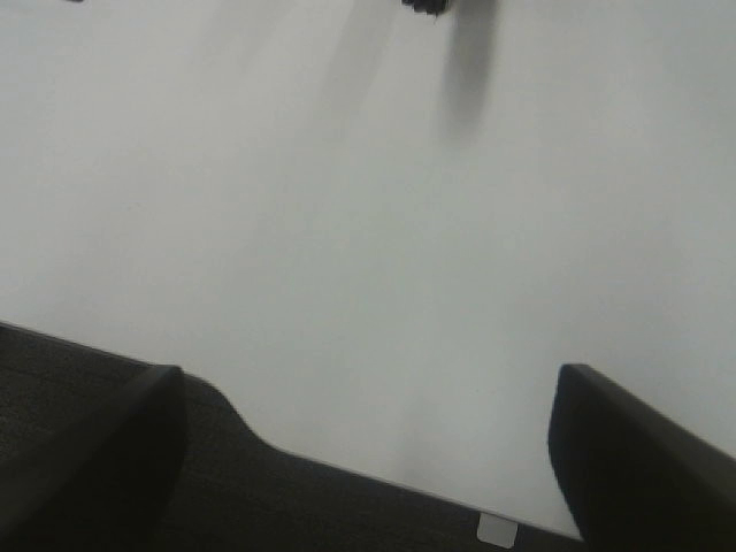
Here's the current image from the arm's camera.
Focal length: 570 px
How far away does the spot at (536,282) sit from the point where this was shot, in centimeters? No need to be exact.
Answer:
Approximately 35 cm.
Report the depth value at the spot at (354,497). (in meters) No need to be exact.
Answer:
It's roughly 0.30 m from the lens.
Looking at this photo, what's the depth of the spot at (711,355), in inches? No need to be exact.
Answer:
13 in or so.
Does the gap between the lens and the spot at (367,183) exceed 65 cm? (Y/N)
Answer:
N
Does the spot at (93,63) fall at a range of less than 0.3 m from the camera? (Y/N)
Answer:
N
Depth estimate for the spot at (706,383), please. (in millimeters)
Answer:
326 mm or so.
